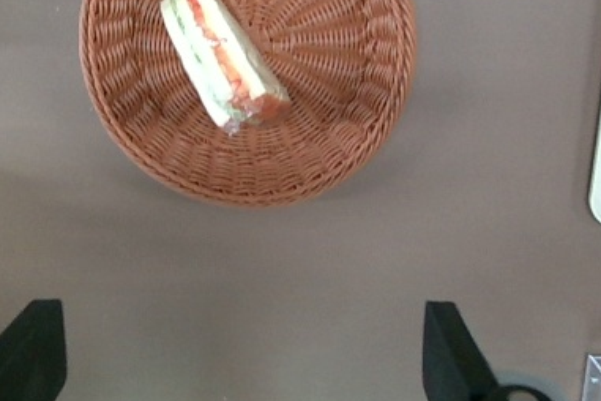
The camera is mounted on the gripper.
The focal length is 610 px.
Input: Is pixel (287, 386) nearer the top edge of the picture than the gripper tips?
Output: No
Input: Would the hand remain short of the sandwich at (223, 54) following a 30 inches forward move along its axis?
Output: No
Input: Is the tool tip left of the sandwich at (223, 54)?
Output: No
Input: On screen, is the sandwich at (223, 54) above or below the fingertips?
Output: Above
